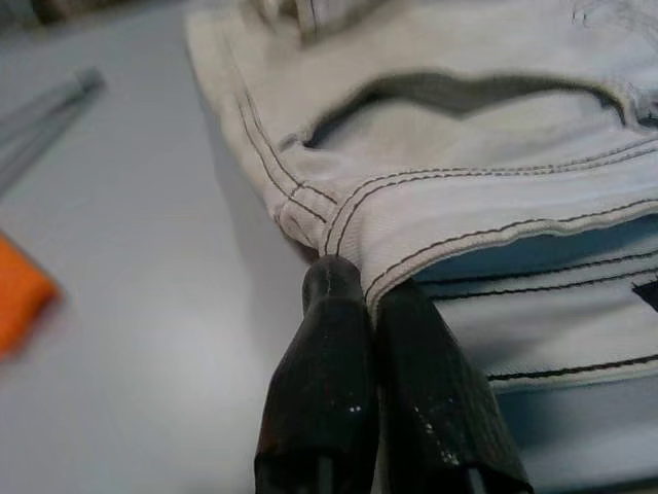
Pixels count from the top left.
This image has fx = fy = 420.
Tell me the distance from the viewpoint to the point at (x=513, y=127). 6.0 in
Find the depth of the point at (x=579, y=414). 3.6 in
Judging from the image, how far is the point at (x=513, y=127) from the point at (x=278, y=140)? 3.6 in
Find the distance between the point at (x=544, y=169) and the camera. 5.0 in
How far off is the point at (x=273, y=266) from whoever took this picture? 5.9 in
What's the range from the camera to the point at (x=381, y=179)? 4.4 in
